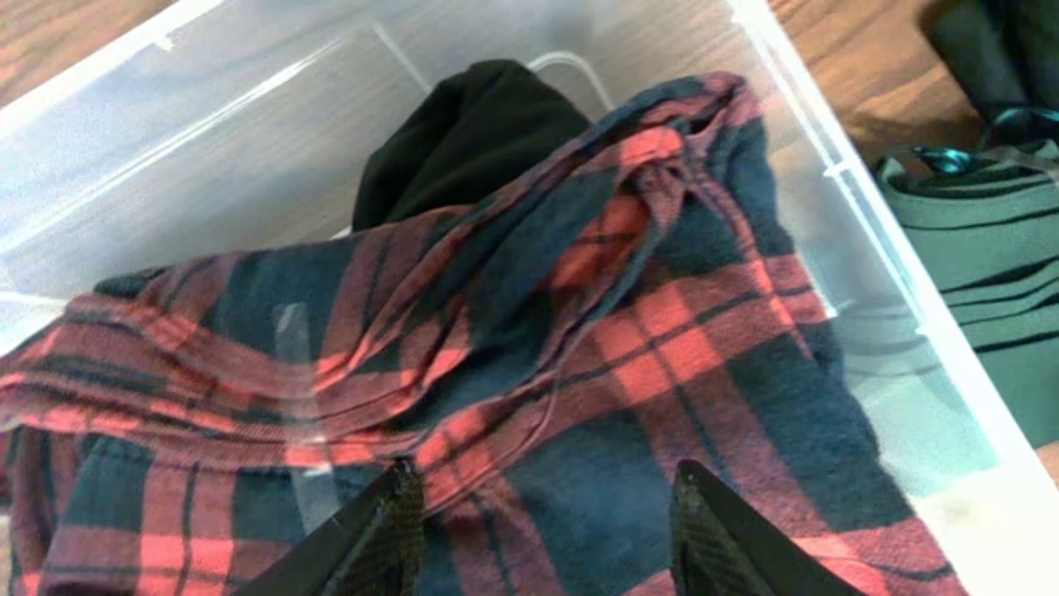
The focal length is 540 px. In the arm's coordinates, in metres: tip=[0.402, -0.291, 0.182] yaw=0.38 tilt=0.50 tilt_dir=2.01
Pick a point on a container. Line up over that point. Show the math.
Container: at (186, 151)
Spot straight below the gripper: (536, 422)
Error right in the image ≈ -0.132 m
Error up in the image ≈ 0.092 m
Image right, in the arm's axes = (cos(yaw), sin(yaw)) = (cos(0.38), sin(0.38)) = (0.929, 0.371)
Image up, in the arm's axes = (-sin(yaw), cos(yaw)) = (-0.371, 0.929)
Move = error right × image right + error up × image up = -0.132 × (0.929, 0.371) + 0.092 × (-0.371, 0.929) = (-0.157, 0.036) m
Target = tip + move = (0.402, -0.291) + (-0.157, 0.036) = (0.245, -0.255) m
Distance to move = √((-0.157)² + 0.036²) = 0.161 m
Lined up already (within 0.02 m)? 0.161 ≥ 0.02, so no
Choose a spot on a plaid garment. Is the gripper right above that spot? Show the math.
Plaid garment: at (568, 336)
Spot straight below the gripper: (536, 422)
Error right in the image ≈ 0.009 m
Error up in the image ≈ 0.025 m
Image right, in the arm's axes = (cos(yaw), sin(yaw)) = (cos(0.38), sin(0.38)) = (0.929, 0.371)
Image up, in the arm's axes = (-sin(yaw), cos(yaw)) = (-0.371, 0.929)
Move = error right × image right + error up × image up = 0.009 × (0.929, 0.371) + 0.025 × (-0.371, 0.929) = (-0.001, 0.027) m
Target = tip + move = (0.402, -0.291) + (-0.001, 0.027) = (0.401, -0.264) m
Distance to move = √((-0.001)² + 0.027²) = 0.027 m
Lined up (within 0.02 m)? 0.027 ≥ 0.02, so no
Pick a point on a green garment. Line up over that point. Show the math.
Green garment: at (977, 216)
Spot straight below the gripper: (536, 422)
Error right in the image ≈ 0.171 m
Error up in the image ≈ 0.074 m
Image right, in the arm's axes = (cos(yaw), sin(yaw)) = (cos(0.38), sin(0.38)) = (0.929, 0.371)
Image up, in the arm's axes = (-sin(yaw), cos(yaw)) = (-0.371, 0.929)
Move = error right × image right + error up × image up = 0.171 × (0.929, 0.371) + 0.074 × (-0.371, 0.929) = (0.131, 0.132) m
Target = tip + move = (0.402, -0.291) + (0.131, 0.132) = (0.533, -0.159) m
Distance to move = √(0.131² + 0.132²) = 0.186 m
Lined up already (within 0.02 m)? 0.186 ≥ 0.02, so no
